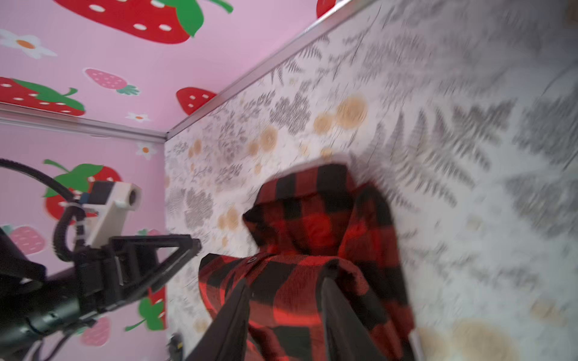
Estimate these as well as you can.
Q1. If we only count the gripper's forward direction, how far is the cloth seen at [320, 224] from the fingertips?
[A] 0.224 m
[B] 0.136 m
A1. B

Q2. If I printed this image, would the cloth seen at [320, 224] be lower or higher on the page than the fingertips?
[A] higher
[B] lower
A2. A

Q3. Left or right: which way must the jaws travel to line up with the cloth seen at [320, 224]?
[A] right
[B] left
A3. A

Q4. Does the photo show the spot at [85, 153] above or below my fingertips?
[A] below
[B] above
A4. B

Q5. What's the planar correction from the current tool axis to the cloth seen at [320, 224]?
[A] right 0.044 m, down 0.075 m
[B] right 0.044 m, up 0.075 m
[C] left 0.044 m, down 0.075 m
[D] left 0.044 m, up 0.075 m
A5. A

